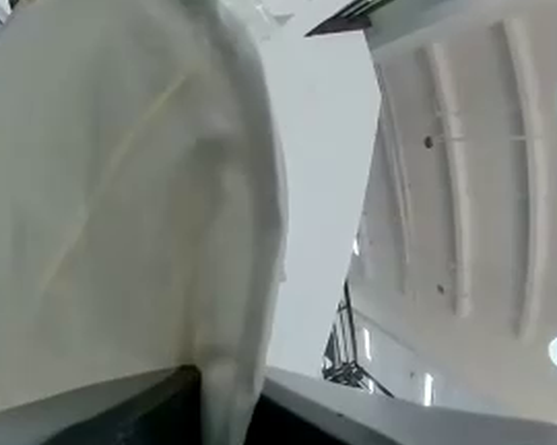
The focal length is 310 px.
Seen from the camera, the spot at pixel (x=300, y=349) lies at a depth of 12 feet.
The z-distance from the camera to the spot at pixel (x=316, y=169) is 11 feet.
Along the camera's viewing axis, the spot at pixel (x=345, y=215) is 12 feet out.
